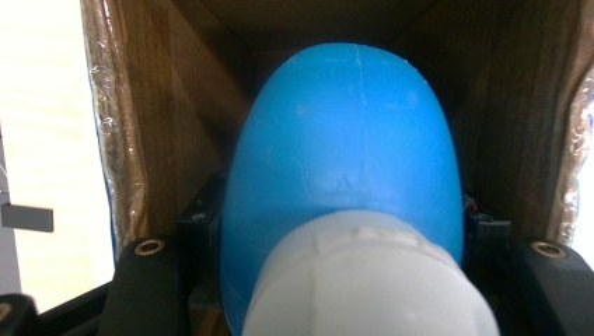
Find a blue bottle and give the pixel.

(342, 161)

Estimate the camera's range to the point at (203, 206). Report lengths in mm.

It's about 82 millimeters away.

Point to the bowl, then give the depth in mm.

I don't see any bowl in this image.

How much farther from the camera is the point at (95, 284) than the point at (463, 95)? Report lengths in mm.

The point at (95, 284) is farther by 176 millimeters.

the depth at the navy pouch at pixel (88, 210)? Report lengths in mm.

No navy pouch in view, so I can't say.

